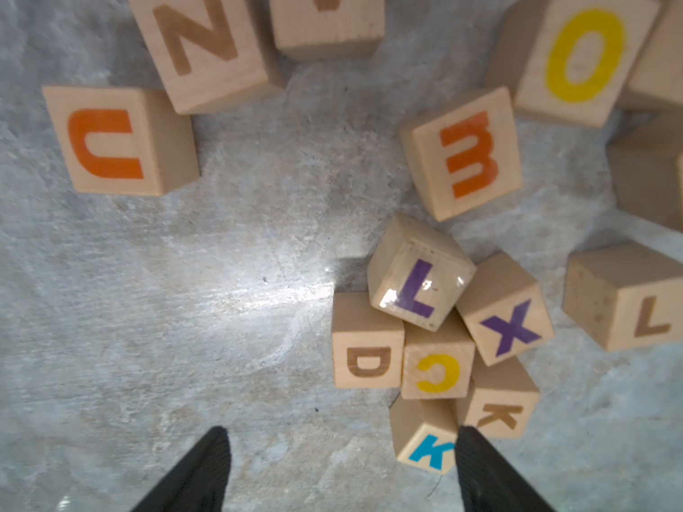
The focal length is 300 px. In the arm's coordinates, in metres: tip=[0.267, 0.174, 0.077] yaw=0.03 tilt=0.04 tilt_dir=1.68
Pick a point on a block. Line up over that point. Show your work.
Block: at (125, 139)
Where the gripper would land: (351, 360)
Gap right in the image ≈ -0.070 m
Gap up in the image ≈ 0.081 m
Image right, in the arm's axes = (cos(yaw), sin(yaw)) = (cos(0.03), sin(0.03)) = (1.000, 0.030)
Image up, in the arm's axes = (-sin(yaw), cos(yaw)) = (-0.030, 1.000)
Move = gap right × image right + gap up × image up = -0.070 × (1.000, 0.030) + 0.081 × (-0.030, 1.000) = (-0.072, 0.079) m
New position = tip + move = (0.267, 0.174) + (-0.072, 0.079) = (0.195, 0.253) m
Length of the move = √((-0.072)² + 0.079²) = 0.107 m
Already lined up (within 0.02 m)? 0.107 ≥ 0.02, so no
